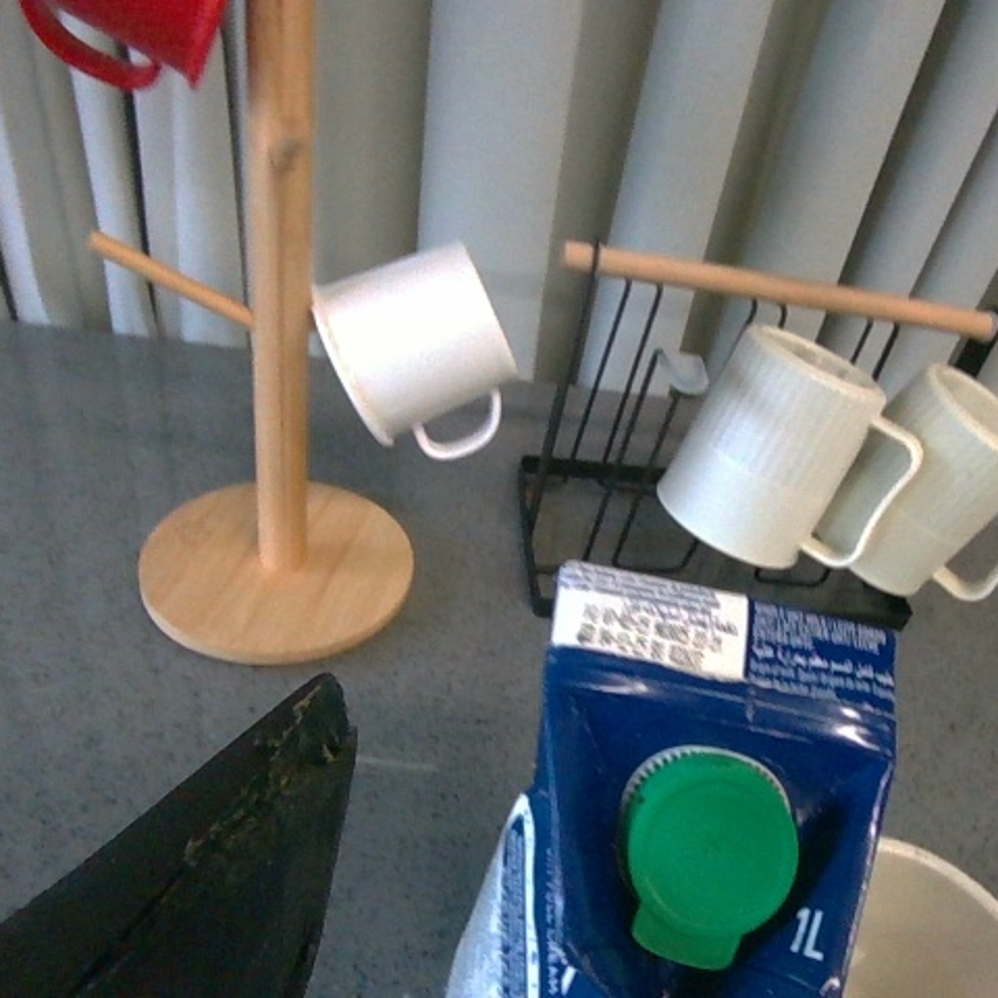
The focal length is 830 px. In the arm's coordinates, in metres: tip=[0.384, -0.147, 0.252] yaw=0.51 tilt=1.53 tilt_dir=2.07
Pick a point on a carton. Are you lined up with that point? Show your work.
Carton: at (716, 697)
Where the gripper would land, going straight down: (564, 963)
Offset right in the picture ≈ 0.020 m
Offset up in the picture ≈ 0.036 m
Picture right, in the arm's axes = (cos(yaw), sin(yaw)) = (cos(0.51), sin(0.51)) = (0.873, 0.488)
Picture up, in the arm's axes = (-sin(yaw), cos(yaw)) = (-0.488, 0.873)
Move = offset right × picture right + offset up × picture up = 0.020 × (0.873, 0.488) + 0.036 × (-0.488, 0.873) = (0.000, 0.041) m
New position = tip + move = (0.384, -0.147) + (0.000, 0.041) = (0.384, -0.106) m
Distance to move = √(0.000² + 0.041²) = 0.041 m
Lined up (within 0.02 m)? 0.041 ≥ 0.02, so no
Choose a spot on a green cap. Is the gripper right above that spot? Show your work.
Green cap: at (712, 857)
Where the gripper would land, going straight down: (564, 963)
Offset right in the picture ≈ 0.021 m
Offset up in the picture ≈ 0.013 m
Picture right, in the arm's axes = (cos(yaw), sin(yaw)) = (cos(0.51), sin(0.51)) = (0.873, 0.488)
Picture up, in the arm's axes = (-sin(yaw), cos(yaw)) = (-0.488, 0.873)
Move = offset right × picture right + offset up × picture up = 0.021 × (0.873, 0.488) + 0.013 × (-0.488, 0.873) = (0.012, 0.022) m
New position = tip + move = (0.384, -0.147) + (0.012, 0.022) = (0.396, -0.125) m
Distance to move = √(0.012² + 0.022²) = 0.025 m
Lined up (within 0.02 m)? 0.025 ≥ 0.02, so no
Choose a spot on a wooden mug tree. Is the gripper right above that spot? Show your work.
Wooden mug tree: at (277, 564)
Where the gripper would land, going straight down: (564, 963)
Offset right in the picture ≈ -0.123 m
Offset up in the picture ≈ 0.252 m
Picture right, in the arm's axes = (cos(yaw), sin(yaw)) = (cos(0.51), sin(0.51)) = (0.873, 0.488)
Picture up, in the arm's axes = (-sin(yaw), cos(yaw)) = (-0.488, 0.873)
Move = offset right × picture right + offset up × picture up = -0.123 × (0.873, 0.488) + 0.252 × (-0.488, 0.873) = (-0.230, 0.160) m
New position = tip + move = (0.384, -0.147) + (-0.230, 0.160) = (0.154, 0.013) m
Distance to move = √((-0.230)² + 0.160²) = 0.280 m
Lined up (within 0.02 m)? 0.280 ≥ 0.02, so no
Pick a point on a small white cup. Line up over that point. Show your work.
Small white cup: at (416, 344)
Where the gripper would land, going straight down: (564, 963)
Offset right in the picture ≈ -0.071 m
Offset up in the picture ≈ 0.246 m
Picture right, in the arm's axes = (cos(yaw), sin(yaw)) = (cos(0.51), sin(0.51)) = (0.873, 0.488)
Picture up, in the arm's axes = (-sin(yaw), cos(yaw)) = (-0.488, 0.873)
Move = offset right × picture right + offset up × picture up = -0.071 × (0.873, 0.488) + 0.246 × (-0.488, 0.873) = (-0.182, 0.180) m
New position = tip + move = (0.384, -0.147) + (-0.182, 0.180) = (0.202, 0.033) m
Distance to move = √((-0.182)² + 0.180²) = 0.256 m
Lined up before the move (within 0.02 m)? 0.256 ≥ 0.02, so no
